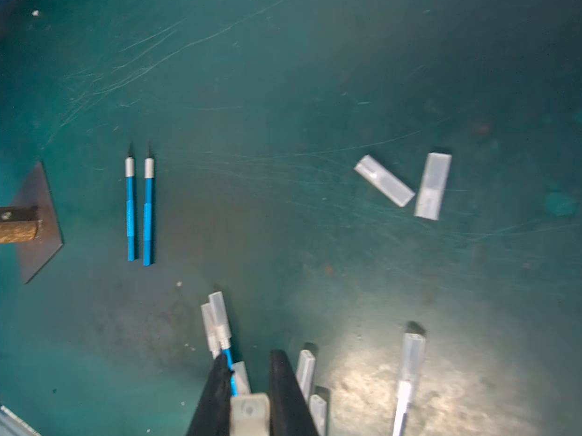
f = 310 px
Q1. By how much does the camera's distance to pixel (134, 14) exceed its distance to pixel (547, 433)?
A. 130mm B. 225mm
A1. A.

Q2. Depth estimate for pixel (320, 425), please.
A. 182mm B. 260mm
A2. B.

Q3. Estimate depth: pixel (421, 368).
A. 478mm B. 235mm
A3. B.

Q4. Pixel (292, 145) vs pixel (191, 409): is the first one farther from the camera?
A. No B. Yes
A4. A.

